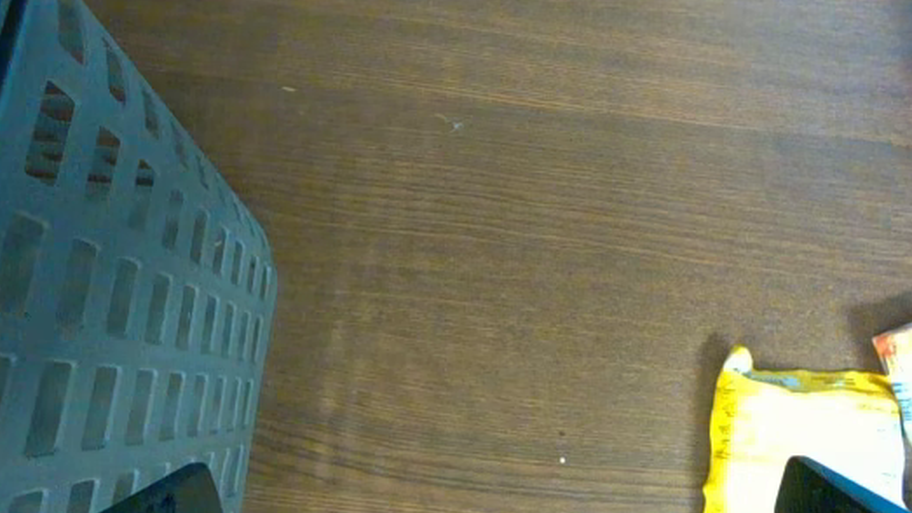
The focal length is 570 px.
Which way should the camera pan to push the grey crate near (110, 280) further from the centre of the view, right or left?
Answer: Right
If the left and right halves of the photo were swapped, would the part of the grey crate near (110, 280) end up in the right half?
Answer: Yes
